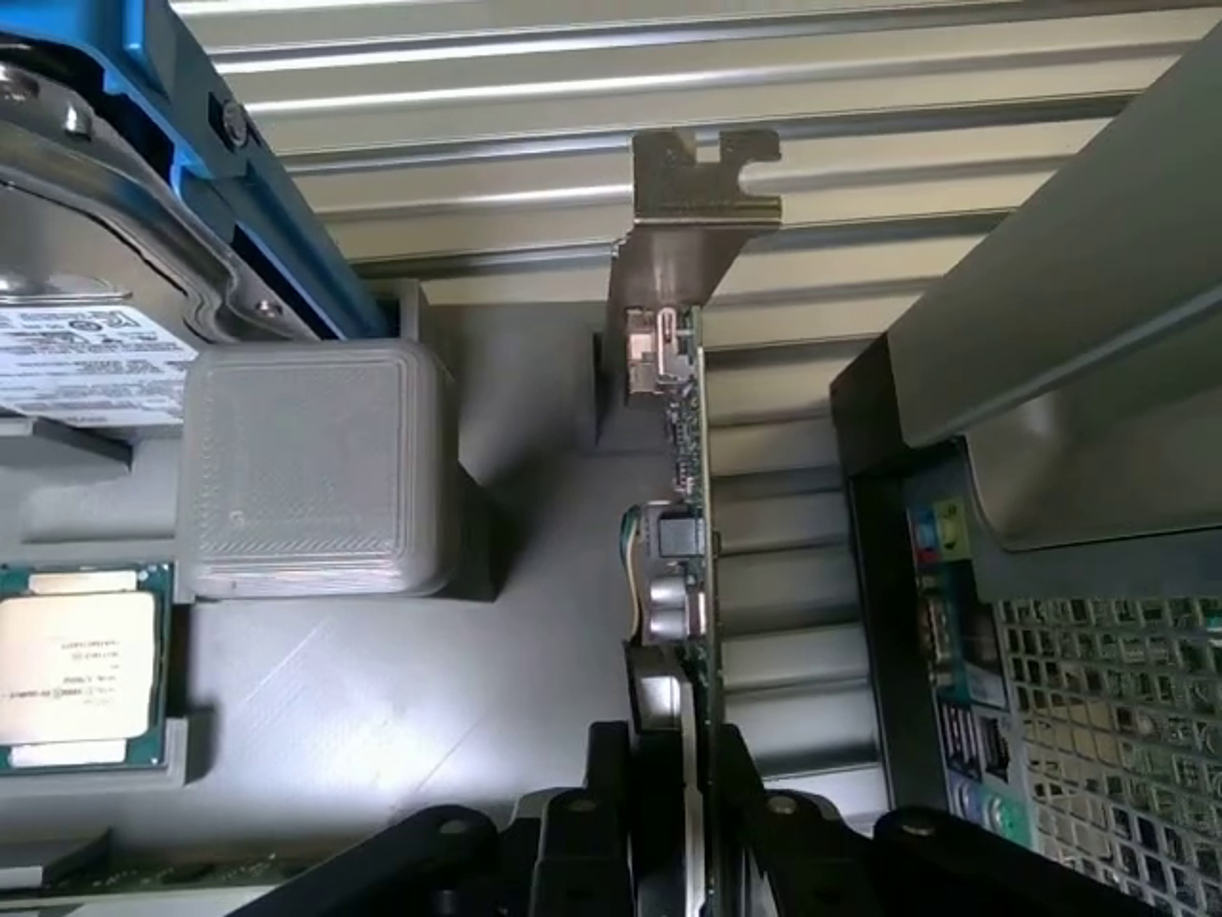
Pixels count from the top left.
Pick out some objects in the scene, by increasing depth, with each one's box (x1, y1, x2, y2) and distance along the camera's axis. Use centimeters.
- hard drive: [0, 0, 390, 430]; 10.5 cm
- cpu processor: [0, 564, 172, 778]; 19.6 cm

